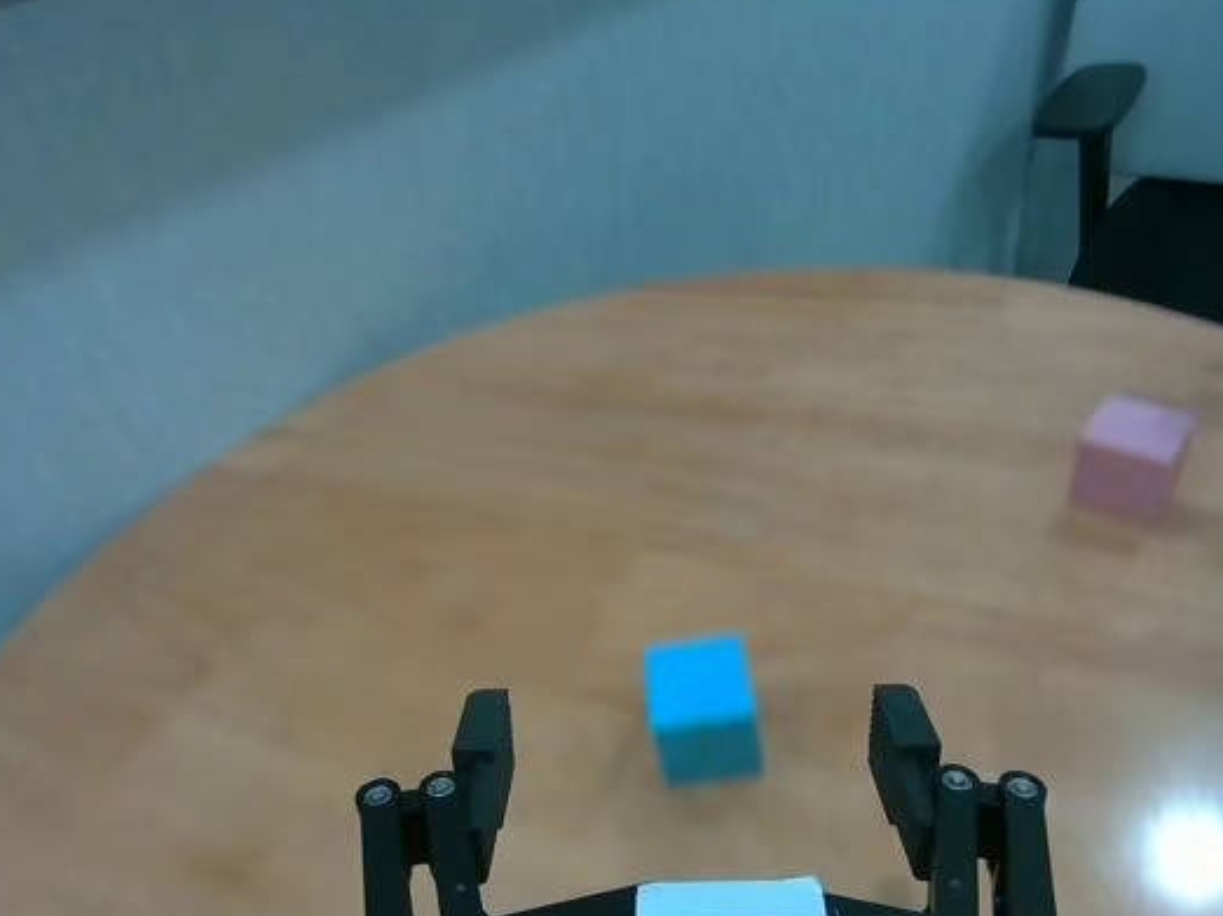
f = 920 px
The width across the blue block seen at (704, 711) works out to 30 mm.
